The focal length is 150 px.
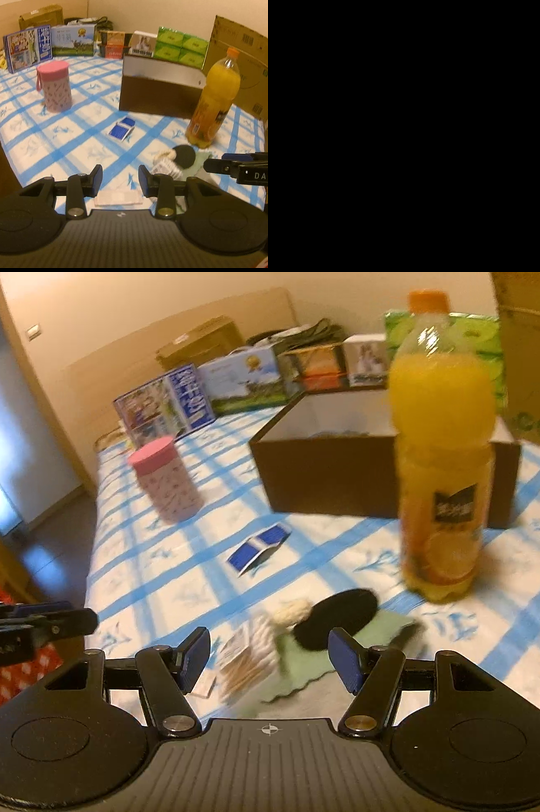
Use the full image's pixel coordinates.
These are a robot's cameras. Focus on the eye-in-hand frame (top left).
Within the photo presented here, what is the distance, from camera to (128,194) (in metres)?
0.28

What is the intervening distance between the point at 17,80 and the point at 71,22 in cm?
105.2

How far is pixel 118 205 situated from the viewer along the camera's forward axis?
0.26m

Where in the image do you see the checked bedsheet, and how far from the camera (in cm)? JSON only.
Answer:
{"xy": [67, 144], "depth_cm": 33.7}

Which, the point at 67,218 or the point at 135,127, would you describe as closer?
the point at 67,218

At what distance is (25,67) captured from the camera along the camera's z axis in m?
0.62

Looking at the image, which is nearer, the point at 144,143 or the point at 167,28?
the point at 144,143

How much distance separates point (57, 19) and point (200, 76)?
1383 millimetres

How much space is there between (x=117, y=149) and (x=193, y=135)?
20.8cm

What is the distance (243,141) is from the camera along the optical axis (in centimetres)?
46.3

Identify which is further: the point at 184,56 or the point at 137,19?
the point at 137,19

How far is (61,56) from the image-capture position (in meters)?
0.79

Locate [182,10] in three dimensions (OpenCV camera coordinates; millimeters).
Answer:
(435, -1034, 938)

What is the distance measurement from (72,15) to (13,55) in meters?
1.24

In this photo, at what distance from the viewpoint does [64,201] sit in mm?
234

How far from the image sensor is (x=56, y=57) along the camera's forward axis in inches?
30.72

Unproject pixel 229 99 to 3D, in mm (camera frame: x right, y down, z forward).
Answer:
(229, -80, 308)

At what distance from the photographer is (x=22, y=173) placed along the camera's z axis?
0.26m
